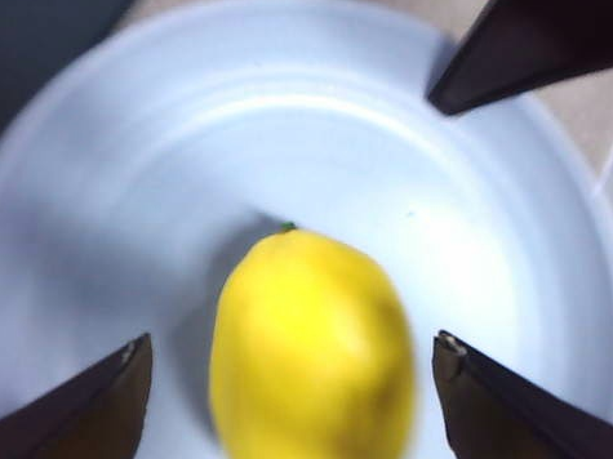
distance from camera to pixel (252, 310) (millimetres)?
It's about 177 mm away.
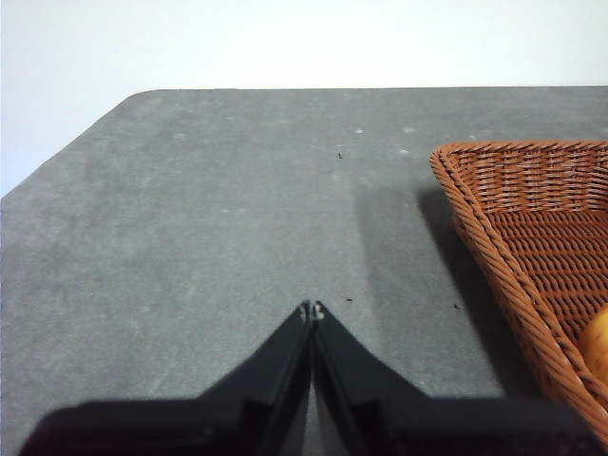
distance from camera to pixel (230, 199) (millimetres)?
It's about 421 mm away.
